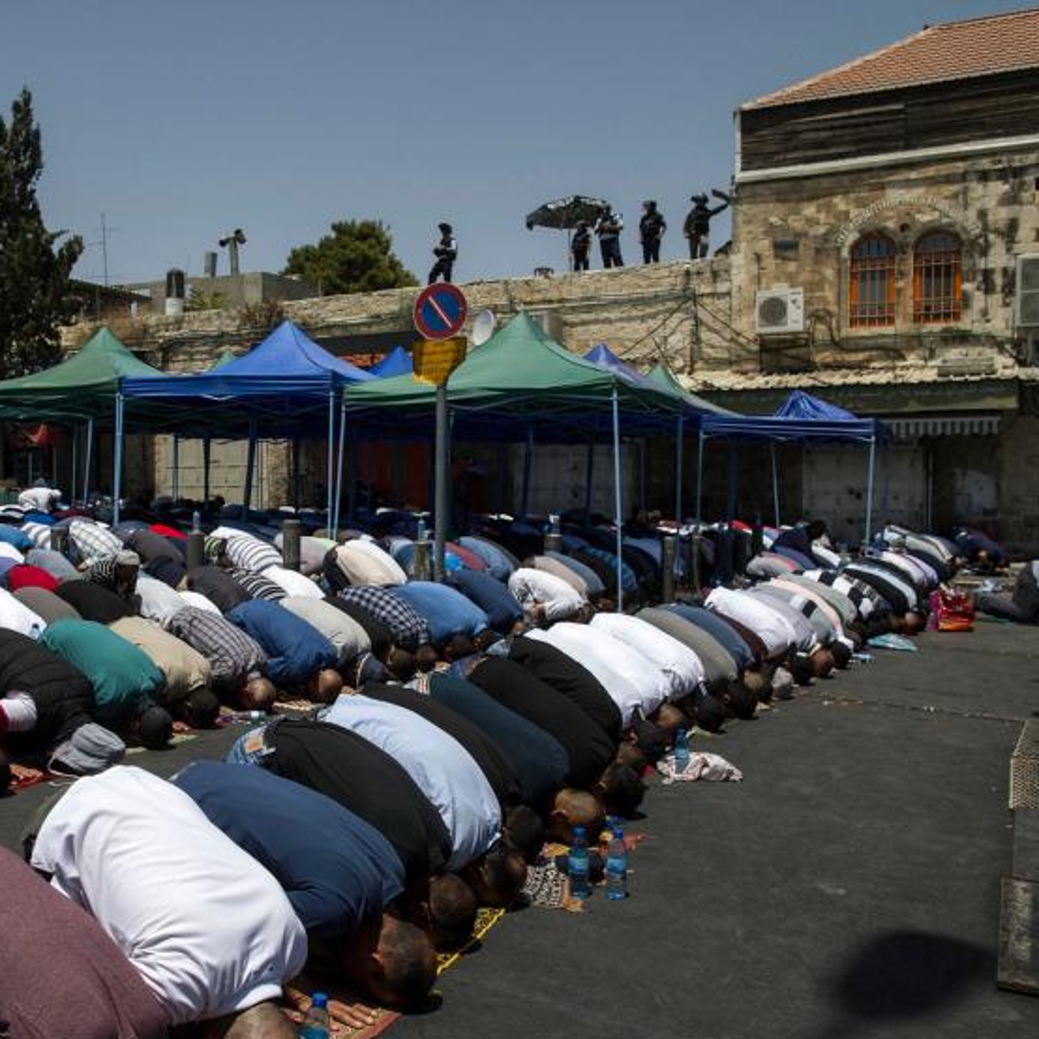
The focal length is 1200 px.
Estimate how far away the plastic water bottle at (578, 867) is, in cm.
530.5
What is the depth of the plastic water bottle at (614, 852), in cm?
539.8
